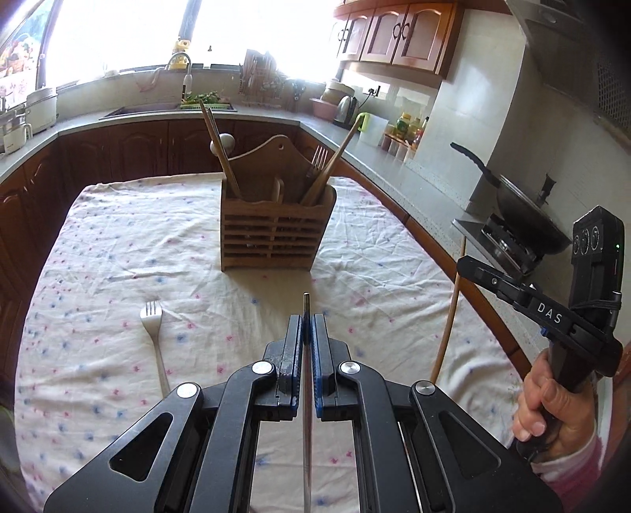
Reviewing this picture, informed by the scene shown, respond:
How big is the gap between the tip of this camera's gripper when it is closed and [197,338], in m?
0.180

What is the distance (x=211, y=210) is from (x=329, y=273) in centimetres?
25.3

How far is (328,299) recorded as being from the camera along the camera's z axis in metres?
0.348

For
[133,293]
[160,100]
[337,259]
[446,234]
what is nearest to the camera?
[133,293]

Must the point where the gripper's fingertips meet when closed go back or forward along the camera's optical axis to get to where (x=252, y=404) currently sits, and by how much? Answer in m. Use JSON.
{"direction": "back", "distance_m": 0.071}

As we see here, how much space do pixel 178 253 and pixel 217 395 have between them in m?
0.328

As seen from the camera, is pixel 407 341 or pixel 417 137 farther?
pixel 417 137

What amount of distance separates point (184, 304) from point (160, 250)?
0.114 meters

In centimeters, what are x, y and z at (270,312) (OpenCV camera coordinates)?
(-4.2, 6.8, 30.7)

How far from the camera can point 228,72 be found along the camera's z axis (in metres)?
1.244

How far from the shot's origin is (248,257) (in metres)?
0.337

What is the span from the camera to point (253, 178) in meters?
0.318

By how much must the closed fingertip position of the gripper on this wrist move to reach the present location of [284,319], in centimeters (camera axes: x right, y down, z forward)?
(-2.3, 4.2, 17.3)

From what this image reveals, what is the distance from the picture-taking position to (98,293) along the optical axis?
9.53 inches

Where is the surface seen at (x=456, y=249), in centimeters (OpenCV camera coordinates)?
(34.7, -2.1, 47.6)

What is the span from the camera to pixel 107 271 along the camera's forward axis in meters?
0.272

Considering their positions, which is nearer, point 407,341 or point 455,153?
point 407,341

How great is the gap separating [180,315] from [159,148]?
1154 millimetres

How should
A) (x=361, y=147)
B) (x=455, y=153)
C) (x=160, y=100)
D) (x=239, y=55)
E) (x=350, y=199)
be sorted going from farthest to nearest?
(x=239, y=55)
(x=160, y=100)
(x=361, y=147)
(x=455, y=153)
(x=350, y=199)

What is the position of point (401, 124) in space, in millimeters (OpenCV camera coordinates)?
(537, -736, 1115)

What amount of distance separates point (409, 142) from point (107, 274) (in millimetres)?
1343

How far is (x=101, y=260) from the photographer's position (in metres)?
0.283

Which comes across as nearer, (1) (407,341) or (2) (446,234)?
(1) (407,341)

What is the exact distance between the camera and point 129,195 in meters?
0.420

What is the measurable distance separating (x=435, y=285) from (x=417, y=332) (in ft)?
0.462

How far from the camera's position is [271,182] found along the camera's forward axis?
1.076 feet

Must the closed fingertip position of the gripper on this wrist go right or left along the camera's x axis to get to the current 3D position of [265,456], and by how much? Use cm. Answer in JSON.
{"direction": "left", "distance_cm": 3.6}
